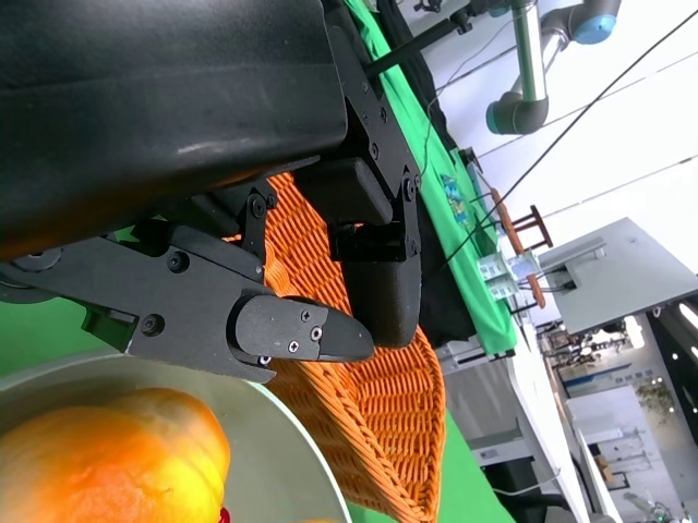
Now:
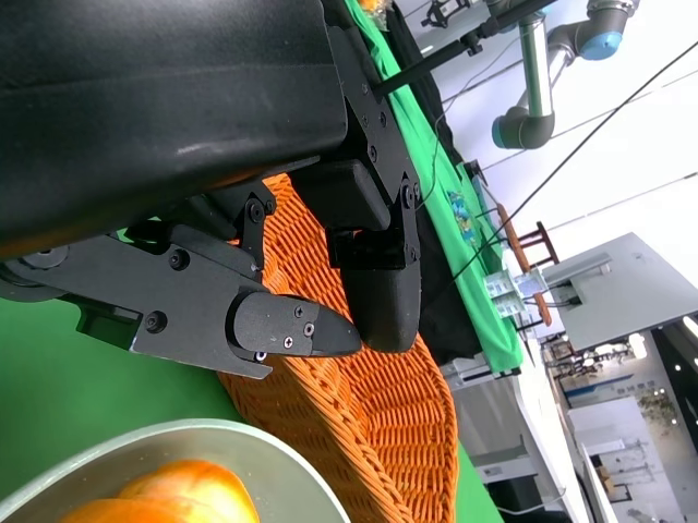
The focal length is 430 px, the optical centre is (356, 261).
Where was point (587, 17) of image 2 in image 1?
[581, 1]
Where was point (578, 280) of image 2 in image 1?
[573, 265]
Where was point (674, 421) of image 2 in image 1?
[671, 409]
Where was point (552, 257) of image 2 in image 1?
[546, 241]
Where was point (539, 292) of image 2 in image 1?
[532, 274]
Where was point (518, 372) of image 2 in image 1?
[512, 353]
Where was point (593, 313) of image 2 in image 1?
[588, 296]
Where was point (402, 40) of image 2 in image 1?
[394, 23]
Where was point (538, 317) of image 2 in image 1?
[532, 300]
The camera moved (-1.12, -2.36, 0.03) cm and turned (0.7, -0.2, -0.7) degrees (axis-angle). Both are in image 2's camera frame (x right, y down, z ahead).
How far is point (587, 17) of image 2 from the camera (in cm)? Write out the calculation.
Match in image 1: (581, 1)
Lens distortion: small
With the camera's turn undone = (581, 1) rotated by (-0.7, 0.2, 0.7) degrees = (584, 10)
Shift in y = 10 - 17 = -7 px, too small to triangulate
Depth ≈ 144.4 cm
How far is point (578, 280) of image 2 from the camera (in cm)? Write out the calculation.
Match in image 1: (573, 265)
Lens distortion: small
With the camera's turn undone = (573, 265) rotated by (-0.7, 0.2, 0.7) degrees = (575, 273)
Shift in y = 273 - 280 = -7 px, too small to triangulate
Depth ≈ 140.3 cm
